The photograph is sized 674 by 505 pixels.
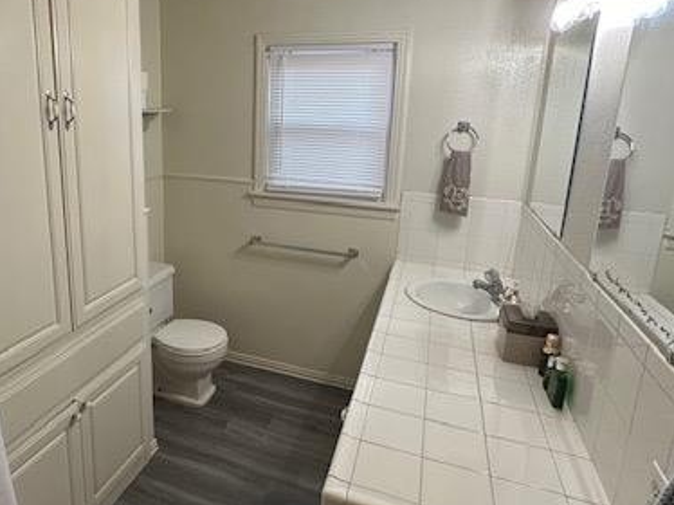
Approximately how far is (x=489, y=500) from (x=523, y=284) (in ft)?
4.03

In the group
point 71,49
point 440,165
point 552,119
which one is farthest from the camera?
point 440,165

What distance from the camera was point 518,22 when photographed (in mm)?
2148

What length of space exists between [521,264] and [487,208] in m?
0.31

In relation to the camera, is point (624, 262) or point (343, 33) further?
point (343, 33)

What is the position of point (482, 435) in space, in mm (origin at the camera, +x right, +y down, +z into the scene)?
(358, 469, 1351)

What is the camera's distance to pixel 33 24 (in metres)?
1.06

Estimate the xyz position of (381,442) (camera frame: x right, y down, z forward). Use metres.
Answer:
(0.09, 0.47, 1.25)

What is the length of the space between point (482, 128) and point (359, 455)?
1683 mm

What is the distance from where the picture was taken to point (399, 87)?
7.55 feet

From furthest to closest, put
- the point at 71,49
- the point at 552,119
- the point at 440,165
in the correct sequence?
the point at 440,165 > the point at 552,119 > the point at 71,49

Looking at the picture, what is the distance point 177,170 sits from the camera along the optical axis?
264cm

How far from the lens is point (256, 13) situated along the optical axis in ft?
7.52

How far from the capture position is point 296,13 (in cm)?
227

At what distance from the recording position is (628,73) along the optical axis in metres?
1.30

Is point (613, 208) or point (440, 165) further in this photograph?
point (440, 165)

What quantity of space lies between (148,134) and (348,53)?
1.22m

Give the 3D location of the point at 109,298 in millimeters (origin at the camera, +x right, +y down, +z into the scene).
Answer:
(-842, 167, 1571)

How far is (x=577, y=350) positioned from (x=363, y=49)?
1632 mm

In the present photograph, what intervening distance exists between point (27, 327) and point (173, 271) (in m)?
1.41

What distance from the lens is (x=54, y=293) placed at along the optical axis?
4.30ft

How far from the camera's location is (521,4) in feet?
6.97
